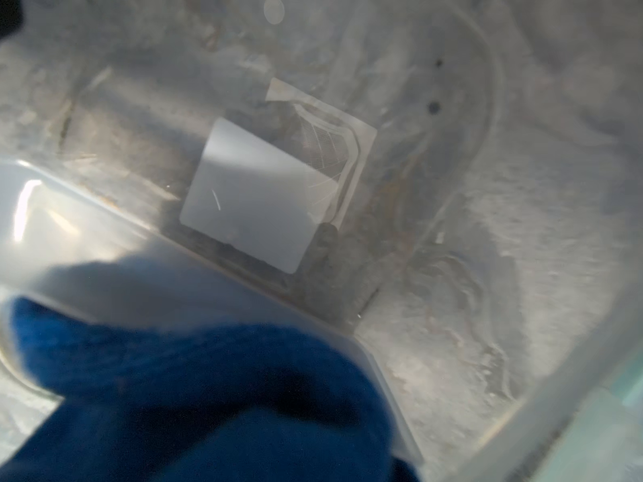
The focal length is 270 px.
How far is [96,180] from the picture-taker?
0.260 ft

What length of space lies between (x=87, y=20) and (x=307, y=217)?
0.085m

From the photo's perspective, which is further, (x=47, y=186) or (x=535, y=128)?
(x=535, y=128)

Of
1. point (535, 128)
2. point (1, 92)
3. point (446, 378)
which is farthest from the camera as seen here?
point (446, 378)

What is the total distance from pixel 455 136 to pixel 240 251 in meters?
0.089

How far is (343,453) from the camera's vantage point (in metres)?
0.064

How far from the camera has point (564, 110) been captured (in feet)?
0.379

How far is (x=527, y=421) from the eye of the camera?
0.156 meters

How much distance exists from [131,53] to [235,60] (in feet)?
0.100

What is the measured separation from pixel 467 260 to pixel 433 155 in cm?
4.5

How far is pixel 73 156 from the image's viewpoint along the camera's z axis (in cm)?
7.6

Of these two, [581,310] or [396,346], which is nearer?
[396,346]

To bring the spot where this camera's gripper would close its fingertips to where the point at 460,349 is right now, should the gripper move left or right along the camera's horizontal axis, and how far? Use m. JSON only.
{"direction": "right", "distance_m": 0.073}

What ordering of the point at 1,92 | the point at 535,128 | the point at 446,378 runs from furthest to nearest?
the point at 446,378 → the point at 535,128 → the point at 1,92

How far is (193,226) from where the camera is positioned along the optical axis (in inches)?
3.56

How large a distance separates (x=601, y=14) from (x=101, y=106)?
0.578 ft

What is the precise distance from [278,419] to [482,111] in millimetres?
118

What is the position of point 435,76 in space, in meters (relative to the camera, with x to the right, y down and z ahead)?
(0.039, -0.054, 0.099)

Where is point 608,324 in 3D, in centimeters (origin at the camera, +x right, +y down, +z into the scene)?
(14.1, 3.9, 15.1)

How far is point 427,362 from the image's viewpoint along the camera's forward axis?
13.0 cm

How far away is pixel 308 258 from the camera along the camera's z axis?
4.09 inches

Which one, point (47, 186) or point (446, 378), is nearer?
point (47, 186)

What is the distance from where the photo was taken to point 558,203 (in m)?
0.126

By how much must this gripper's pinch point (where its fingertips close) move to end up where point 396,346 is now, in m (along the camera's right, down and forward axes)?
(0.042, -0.006, 0.029)

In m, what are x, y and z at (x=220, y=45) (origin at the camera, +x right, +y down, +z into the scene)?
(-0.031, -0.056, 0.080)

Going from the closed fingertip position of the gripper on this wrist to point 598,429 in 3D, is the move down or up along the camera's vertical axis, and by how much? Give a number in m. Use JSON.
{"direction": "down", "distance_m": 0.048}

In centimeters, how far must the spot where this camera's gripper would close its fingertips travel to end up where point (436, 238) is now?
7.8
